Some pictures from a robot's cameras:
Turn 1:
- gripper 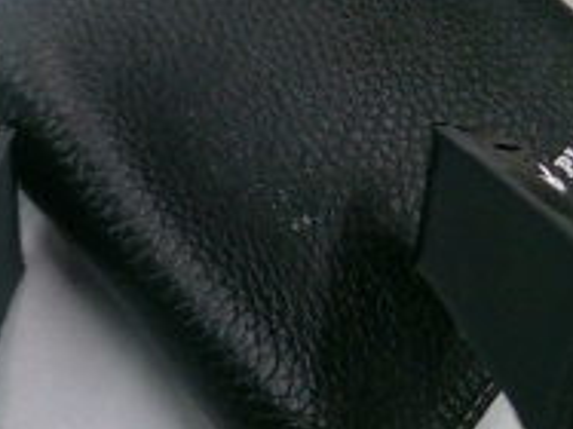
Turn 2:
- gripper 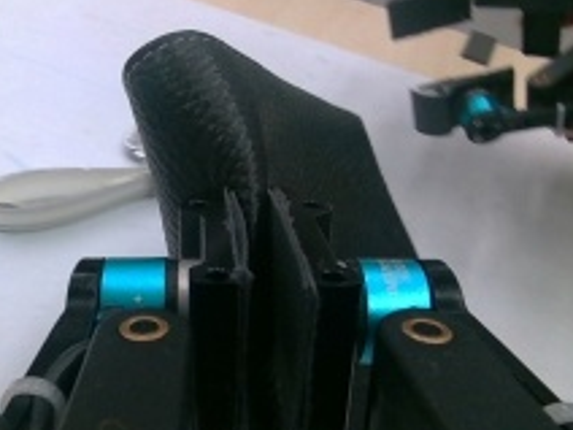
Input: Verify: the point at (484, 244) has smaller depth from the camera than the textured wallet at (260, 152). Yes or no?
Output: No
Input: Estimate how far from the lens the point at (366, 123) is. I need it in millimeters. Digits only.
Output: 348
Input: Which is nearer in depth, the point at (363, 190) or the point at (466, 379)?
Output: point at (466, 379)
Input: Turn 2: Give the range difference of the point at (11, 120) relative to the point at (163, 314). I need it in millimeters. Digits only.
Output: 205
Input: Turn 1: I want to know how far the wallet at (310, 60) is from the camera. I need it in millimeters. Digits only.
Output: 107
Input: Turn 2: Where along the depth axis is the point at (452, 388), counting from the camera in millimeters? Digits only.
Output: 67
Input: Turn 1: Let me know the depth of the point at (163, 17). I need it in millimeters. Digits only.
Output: 100
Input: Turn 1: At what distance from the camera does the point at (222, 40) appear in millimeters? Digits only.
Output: 102
